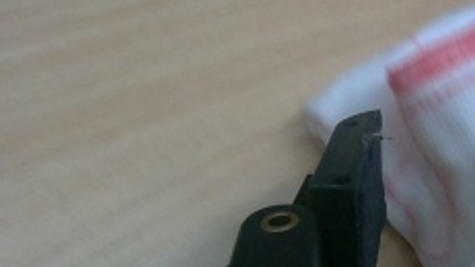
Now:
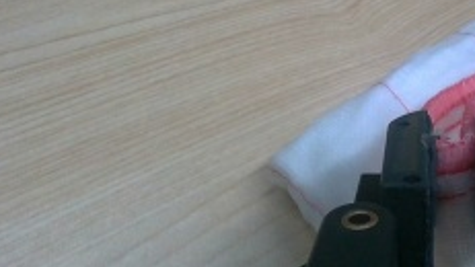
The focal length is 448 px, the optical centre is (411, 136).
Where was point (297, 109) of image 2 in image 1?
[326, 68]
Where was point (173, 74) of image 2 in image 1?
[207, 33]
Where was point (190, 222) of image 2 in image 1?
[225, 167]
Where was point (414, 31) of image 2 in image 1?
[438, 1]
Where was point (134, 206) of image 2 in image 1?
[172, 150]
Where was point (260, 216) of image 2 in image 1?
[292, 164]
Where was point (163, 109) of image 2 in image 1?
[198, 64]
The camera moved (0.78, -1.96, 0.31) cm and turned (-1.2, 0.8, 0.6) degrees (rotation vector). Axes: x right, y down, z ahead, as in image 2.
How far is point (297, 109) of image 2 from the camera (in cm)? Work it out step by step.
Same point in image 1: (326, 68)
Lens distortion: small
With the camera's turn undone = (326, 68) rotated by (1.2, -0.8, -0.6) degrees = (318, 59)
Parallax in y = 59 - 109 = -50 px
Pixels from centre = 59 - 136 = -77 px
Depth = (focal length * move down - pixels from centre * move ahead) / parallax = (448 * (-1.96) - (-77) * 0.31) / (-50) = (-878.08 - (-23.87)) / (-50) = -854.21 / (-50) = 17.1 cm
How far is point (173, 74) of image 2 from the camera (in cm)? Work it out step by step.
Same point in image 1: (207, 33)
Lens distortion: small
With the camera's turn undone = (207, 33) rotated by (1.2, -0.8, -0.6) degrees = (197, 25)
Parallax in y = 25 - 74 = -49 px
Pixels from centre = 25 - 136 = -111 px
Depth = (focal length * move down - pixels from centre * move ahead) / parallax = (448 * (-1.96) - (-111) * 0.31) / (-49) = (-878.08 - (-34.41)) / (-49) = -843.67 / (-49) = 17.2 cm
